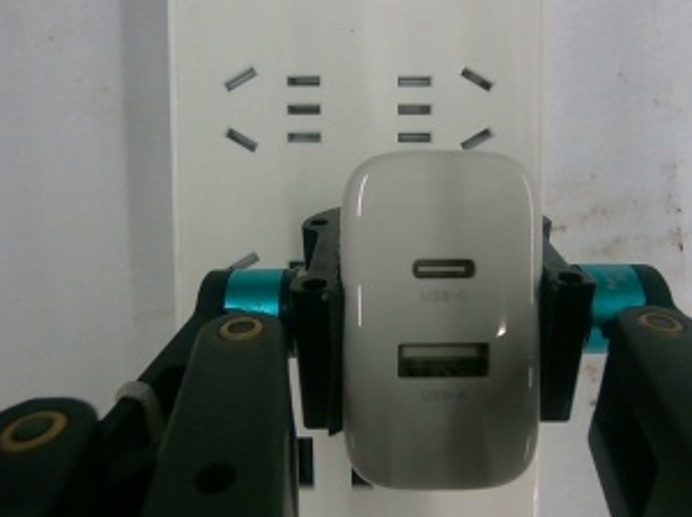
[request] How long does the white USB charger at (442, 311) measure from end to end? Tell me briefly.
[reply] It's 4.3 centimetres long.
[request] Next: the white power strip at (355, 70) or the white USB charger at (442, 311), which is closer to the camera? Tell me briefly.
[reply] The white USB charger is in front.
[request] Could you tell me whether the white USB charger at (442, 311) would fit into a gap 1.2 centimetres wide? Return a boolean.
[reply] false
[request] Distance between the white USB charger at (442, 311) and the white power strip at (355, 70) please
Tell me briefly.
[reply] It comes to 7.4 centimetres.
